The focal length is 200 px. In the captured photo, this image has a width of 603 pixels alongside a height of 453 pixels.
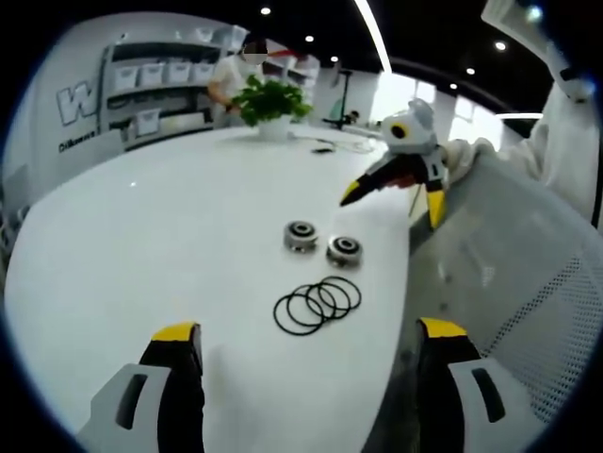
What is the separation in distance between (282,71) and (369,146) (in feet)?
9.32

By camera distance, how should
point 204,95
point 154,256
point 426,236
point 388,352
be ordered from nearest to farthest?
1. point 388,352
2. point 154,256
3. point 426,236
4. point 204,95

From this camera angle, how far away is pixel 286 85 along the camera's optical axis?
704 mm

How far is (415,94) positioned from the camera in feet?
11.17

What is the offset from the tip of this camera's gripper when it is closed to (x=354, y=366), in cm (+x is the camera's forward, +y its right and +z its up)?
(1.0, 3.4, -4.4)

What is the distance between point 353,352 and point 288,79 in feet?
13.66

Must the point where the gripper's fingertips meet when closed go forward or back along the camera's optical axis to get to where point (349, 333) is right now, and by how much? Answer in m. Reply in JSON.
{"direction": "forward", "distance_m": 0.036}

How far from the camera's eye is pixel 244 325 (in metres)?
0.15

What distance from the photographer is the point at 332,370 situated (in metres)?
0.12

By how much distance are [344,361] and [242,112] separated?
0.91m

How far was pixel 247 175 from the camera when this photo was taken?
422 millimetres

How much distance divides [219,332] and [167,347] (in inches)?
3.07

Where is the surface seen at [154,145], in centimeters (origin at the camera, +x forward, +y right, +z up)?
(73.4, -76.3, 43.8)

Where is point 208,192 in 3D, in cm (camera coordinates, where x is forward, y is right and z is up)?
(33.1, -17.6, 7.2)

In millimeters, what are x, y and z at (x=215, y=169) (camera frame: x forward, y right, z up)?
(443, -223, 155)

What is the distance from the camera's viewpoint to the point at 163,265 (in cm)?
17.8

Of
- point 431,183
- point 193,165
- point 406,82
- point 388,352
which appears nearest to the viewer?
point 388,352

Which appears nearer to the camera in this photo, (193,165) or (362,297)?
(362,297)

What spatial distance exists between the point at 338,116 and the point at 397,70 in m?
3.52

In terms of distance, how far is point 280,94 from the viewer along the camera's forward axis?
0.68 metres

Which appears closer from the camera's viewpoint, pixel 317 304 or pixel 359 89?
pixel 317 304

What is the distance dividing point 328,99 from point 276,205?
4.80m

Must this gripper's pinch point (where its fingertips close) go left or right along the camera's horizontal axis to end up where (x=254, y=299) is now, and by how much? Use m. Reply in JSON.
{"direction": "left", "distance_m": 0.049}

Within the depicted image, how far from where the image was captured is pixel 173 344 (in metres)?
0.07

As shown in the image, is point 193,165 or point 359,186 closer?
point 359,186

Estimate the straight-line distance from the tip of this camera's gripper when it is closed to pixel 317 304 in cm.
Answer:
5.9

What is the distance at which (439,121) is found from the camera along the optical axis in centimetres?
341.8
